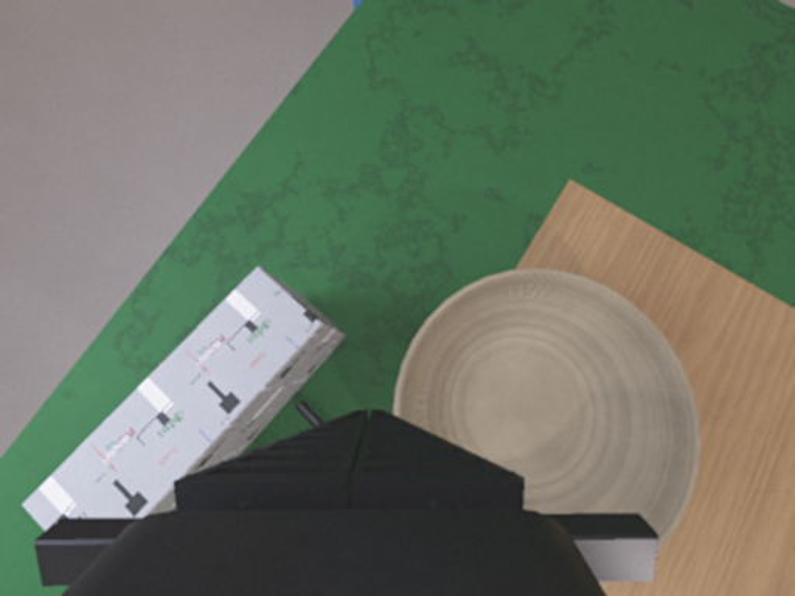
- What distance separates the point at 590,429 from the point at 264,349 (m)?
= 0.203
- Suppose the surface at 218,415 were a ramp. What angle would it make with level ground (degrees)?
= 0
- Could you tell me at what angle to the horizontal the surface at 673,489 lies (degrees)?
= 60
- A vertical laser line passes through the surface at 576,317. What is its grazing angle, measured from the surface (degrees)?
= 45
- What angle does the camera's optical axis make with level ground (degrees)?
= 80
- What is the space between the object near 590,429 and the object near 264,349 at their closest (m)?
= 0.041
